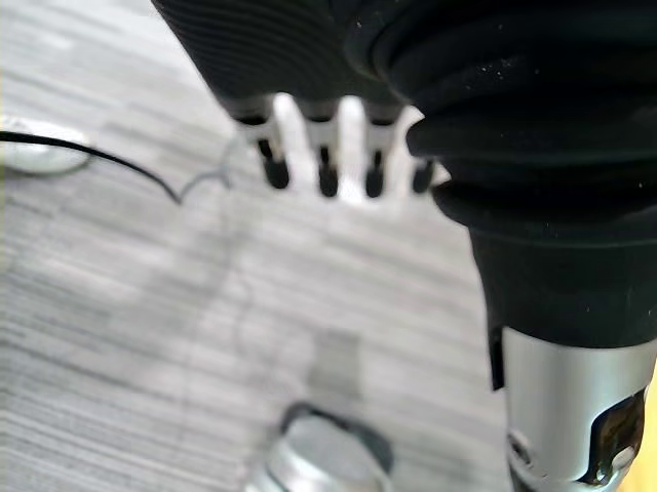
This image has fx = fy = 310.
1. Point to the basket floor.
I'd need a view that shows the basket floor, and this one doesn't.
2. What's the depth to the grey striped floor located at (124,308)?
46.9 centimeters
